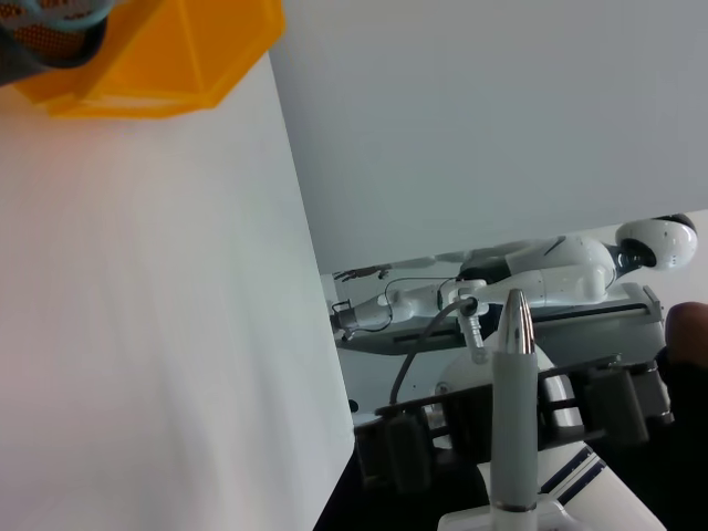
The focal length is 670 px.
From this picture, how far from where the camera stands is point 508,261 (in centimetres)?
206.8

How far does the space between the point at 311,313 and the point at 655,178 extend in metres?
0.393

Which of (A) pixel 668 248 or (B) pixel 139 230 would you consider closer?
(B) pixel 139 230

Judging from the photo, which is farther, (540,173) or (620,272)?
(620,272)

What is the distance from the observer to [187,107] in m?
0.432

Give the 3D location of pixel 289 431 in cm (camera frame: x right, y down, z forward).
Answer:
(-5.2, 15.1, 62.1)

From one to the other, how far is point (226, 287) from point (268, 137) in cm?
21.2

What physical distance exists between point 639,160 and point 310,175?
0.366 meters

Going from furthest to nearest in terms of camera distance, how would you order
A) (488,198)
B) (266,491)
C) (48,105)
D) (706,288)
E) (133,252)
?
(706,288), (488,198), (266,491), (133,252), (48,105)

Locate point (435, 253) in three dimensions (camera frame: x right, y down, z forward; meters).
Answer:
(0.107, -0.018, 0.809)

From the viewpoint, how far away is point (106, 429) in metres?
0.380

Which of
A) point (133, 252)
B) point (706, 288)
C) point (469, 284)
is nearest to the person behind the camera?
point (133, 252)

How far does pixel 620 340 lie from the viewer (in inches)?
75.72

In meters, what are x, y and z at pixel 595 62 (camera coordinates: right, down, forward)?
(0.257, -0.213, 0.702)

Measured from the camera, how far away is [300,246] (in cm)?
73.2

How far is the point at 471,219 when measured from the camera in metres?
0.784

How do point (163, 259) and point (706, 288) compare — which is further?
point (706, 288)

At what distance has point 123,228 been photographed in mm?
429

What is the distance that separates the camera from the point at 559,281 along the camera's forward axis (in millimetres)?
1838

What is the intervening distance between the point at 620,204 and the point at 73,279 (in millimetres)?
583

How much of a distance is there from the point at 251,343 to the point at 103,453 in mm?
211

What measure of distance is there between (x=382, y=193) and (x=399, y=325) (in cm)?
137.7

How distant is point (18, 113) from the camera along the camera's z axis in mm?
357
